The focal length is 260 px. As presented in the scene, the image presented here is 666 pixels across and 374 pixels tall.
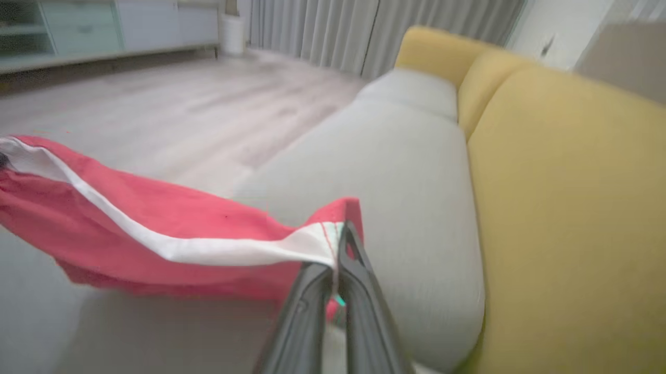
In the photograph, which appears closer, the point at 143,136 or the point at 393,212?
the point at 393,212

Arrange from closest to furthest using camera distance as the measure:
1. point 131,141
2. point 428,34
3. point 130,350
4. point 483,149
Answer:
point 130,350
point 483,149
point 131,141
point 428,34

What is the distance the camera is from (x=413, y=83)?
180.3 cm

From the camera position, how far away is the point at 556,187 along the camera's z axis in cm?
45.5

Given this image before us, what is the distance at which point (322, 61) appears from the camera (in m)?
3.40

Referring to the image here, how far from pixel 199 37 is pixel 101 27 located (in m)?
0.89

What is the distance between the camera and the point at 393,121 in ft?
3.35

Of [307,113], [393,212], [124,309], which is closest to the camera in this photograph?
[124,309]

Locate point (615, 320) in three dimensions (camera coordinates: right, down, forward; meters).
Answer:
(0.324, 0.129, 0.274)

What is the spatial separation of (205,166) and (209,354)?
3.508 ft

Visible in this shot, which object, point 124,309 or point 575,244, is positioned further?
point 575,244

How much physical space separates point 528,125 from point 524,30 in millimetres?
2231

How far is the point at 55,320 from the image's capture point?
0.859ft

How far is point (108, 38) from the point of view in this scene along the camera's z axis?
167.0 cm

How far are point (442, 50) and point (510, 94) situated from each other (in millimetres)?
1546

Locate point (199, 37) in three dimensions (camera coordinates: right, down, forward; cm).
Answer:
(-125.2, -159.2, 233.9)

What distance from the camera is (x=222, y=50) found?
287.2cm

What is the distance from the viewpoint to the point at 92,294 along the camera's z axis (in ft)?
0.96

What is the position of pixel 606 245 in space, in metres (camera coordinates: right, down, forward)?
(0.350, 0.049, 0.312)

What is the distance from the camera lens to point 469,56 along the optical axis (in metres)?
2.07

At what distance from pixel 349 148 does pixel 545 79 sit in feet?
2.17

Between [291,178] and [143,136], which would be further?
[143,136]

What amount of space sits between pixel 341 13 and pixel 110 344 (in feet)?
12.31
